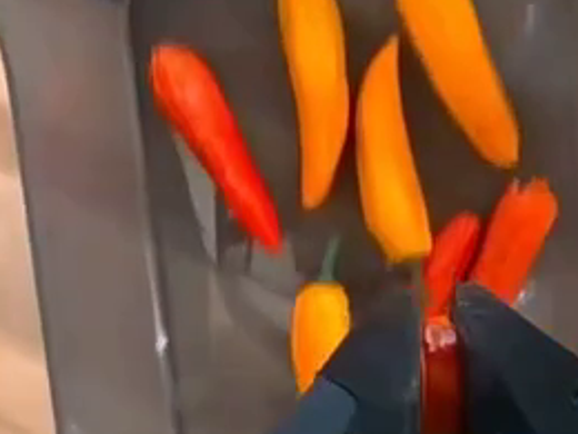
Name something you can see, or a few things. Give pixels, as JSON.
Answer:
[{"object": "thin red pepper", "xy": [432, 377]}]

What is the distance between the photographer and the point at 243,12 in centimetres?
19.1

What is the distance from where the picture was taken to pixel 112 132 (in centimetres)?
19.9

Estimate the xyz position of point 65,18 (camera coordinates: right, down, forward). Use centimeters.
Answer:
(-5.8, -5.2, 19.6)

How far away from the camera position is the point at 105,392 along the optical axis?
209 millimetres

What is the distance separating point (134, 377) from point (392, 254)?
0.081 meters

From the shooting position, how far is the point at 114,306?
20.6cm

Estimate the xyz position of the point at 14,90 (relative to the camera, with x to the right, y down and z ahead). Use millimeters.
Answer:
(-72, -34, 200)

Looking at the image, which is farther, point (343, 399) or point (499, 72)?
point (499, 72)

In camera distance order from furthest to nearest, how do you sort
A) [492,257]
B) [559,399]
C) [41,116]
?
[41,116]
[492,257]
[559,399]

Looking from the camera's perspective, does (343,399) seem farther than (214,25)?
No

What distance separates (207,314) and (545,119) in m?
0.106

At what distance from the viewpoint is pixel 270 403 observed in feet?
0.673

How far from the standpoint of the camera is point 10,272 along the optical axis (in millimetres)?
207

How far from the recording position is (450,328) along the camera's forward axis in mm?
89

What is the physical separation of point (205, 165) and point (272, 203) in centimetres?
2.1

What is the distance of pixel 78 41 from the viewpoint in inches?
7.75
